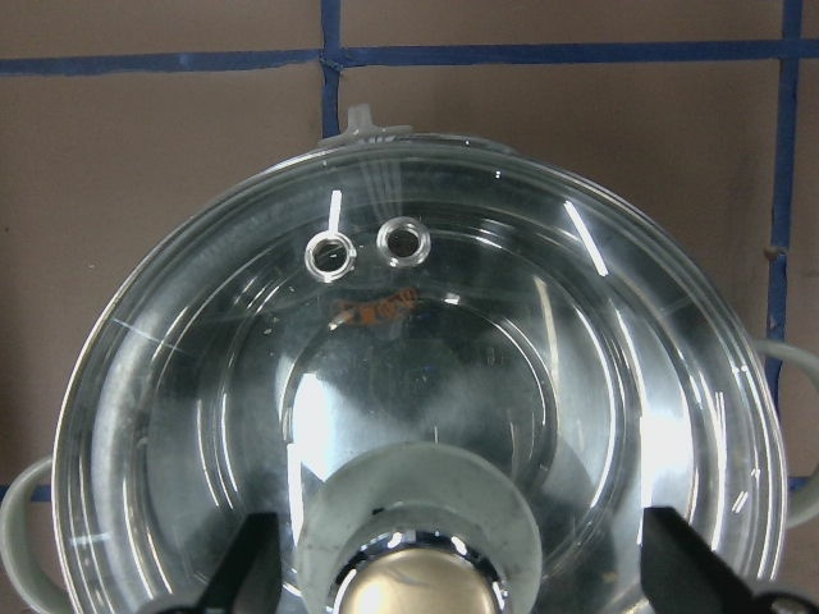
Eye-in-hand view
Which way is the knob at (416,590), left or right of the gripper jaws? Left
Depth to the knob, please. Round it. 5 inches
